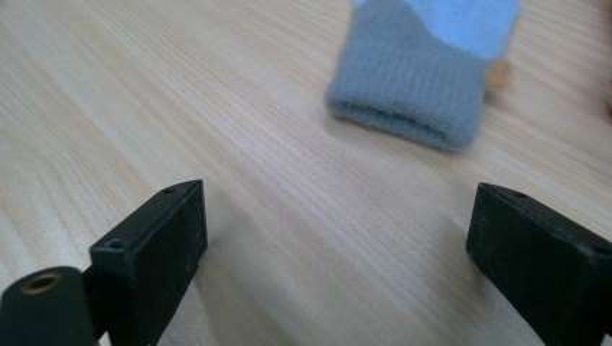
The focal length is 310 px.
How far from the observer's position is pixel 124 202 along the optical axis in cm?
10.8

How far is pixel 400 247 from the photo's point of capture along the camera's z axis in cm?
10.1

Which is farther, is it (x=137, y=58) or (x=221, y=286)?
(x=137, y=58)

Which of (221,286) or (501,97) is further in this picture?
(501,97)

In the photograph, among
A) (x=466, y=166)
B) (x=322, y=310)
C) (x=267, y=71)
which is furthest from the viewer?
(x=267, y=71)

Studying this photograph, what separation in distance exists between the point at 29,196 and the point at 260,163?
3.20 inches

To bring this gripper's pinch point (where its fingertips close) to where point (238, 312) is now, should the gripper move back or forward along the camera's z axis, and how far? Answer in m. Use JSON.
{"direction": "back", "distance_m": 0.020}

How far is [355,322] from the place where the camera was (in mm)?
91

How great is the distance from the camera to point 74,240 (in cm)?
10.2

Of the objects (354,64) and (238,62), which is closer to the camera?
(354,64)

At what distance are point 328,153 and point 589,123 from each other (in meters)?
0.106

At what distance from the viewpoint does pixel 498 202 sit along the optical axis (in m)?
0.076

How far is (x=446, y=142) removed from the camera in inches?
4.51

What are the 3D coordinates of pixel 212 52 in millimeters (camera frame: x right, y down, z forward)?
(-43, -55, 144)

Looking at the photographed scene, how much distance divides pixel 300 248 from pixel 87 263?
0.067 metres

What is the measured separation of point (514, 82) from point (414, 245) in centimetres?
9.0

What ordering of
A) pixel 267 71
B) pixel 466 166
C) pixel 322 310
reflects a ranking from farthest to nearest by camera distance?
pixel 267 71 → pixel 466 166 → pixel 322 310

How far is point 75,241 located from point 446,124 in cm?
13.0

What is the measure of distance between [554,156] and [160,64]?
0.546 feet

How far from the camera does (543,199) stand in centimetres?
10.9

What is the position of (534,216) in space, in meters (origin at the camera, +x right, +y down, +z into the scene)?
(0.049, 0.009, 0.066)

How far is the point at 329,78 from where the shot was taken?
0.136 m

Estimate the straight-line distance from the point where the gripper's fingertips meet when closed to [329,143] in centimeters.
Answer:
1.9

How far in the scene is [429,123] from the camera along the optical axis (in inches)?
4.34

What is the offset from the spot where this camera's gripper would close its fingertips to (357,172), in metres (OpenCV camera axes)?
(0.010, -0.007, 0.002)

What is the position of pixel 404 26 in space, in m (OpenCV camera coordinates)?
(0.042, -0.061, 0.131)

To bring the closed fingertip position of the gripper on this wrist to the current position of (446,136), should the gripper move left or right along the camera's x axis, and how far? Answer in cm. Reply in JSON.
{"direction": "right", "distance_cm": 4.2}
